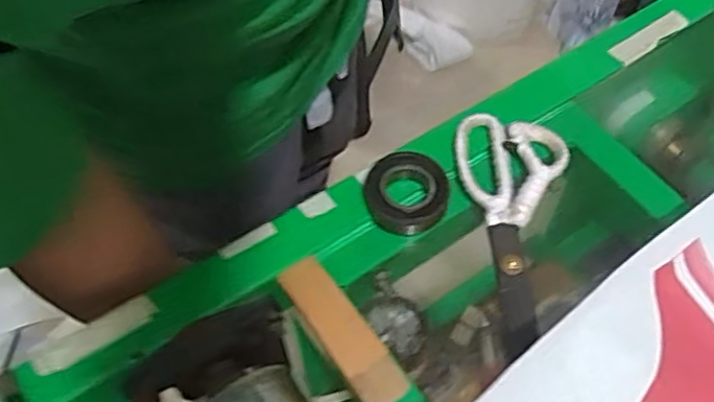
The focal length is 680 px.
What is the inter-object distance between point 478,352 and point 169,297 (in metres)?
0.441

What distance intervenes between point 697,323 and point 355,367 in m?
0.215

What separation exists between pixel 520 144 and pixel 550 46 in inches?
51.28

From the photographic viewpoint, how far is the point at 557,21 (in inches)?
66.84

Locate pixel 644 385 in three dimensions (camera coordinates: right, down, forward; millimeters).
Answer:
(166, 106, 376)

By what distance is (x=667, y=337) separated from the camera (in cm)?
39.6

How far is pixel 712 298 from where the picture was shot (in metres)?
0.418

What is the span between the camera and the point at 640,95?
87.2 cm

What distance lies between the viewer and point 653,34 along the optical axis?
0.566m

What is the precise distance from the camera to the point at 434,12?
1.718 metres

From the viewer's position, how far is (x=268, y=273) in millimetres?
455

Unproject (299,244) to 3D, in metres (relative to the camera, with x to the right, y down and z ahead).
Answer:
(-0.038, 0.030, 0.467)

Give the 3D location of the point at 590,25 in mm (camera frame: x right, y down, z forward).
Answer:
(549, -410, 1537)

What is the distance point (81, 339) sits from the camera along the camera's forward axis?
0.432 m

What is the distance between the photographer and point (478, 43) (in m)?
1.619

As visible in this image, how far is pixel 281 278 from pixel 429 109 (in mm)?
1248
